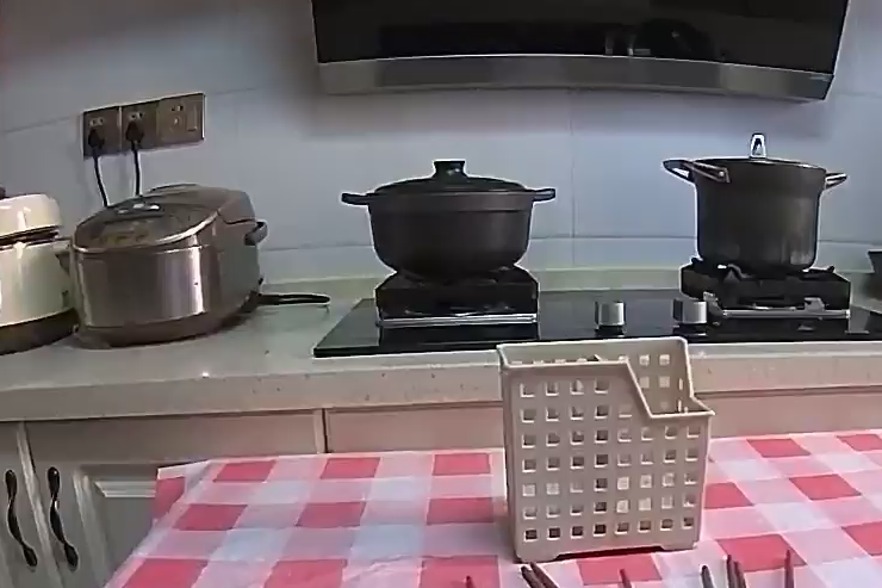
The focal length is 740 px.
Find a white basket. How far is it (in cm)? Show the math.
Position in the image: (604, 425)
Edges: (505, 454), (707, 442)
Span in pixels = sqrt((707 - 505)^2 + (454 - 442)^2) = 202 px
Physical span: about 14.4 cm
Depth = focal length * physical span / span in pixels = 740 * 14.4 / 202 = 52.8 cm
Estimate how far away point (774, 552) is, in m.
0.517
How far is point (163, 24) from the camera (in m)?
1.163
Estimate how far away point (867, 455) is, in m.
0.707
